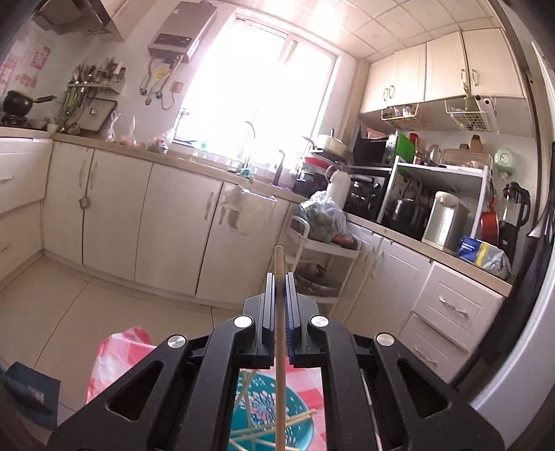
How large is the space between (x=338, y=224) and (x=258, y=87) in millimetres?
1323

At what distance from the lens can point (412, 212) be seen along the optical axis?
106.2cm

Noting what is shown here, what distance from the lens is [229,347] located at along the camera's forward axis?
64mm

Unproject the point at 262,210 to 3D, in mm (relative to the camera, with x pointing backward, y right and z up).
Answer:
(-977, -63, 69)

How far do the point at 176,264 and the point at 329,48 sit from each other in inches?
91.15

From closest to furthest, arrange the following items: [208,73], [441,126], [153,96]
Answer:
[441,126], [153,96], [208,73]

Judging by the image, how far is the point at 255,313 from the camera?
0.091 m

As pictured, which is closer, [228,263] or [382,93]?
[228,263]

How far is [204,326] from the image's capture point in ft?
3.356

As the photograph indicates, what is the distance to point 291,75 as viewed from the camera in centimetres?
155.7

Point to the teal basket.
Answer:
(298, 427)

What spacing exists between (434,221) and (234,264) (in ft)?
3.681

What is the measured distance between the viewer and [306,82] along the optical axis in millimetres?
1608

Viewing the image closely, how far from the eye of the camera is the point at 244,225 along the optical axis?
0.990 m

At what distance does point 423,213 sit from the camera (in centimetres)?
103.1

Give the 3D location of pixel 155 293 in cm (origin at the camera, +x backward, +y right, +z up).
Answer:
(-106.0, -70.3, -39.8)

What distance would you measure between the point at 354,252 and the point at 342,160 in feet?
2.519

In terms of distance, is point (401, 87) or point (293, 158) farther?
point (293, 158)
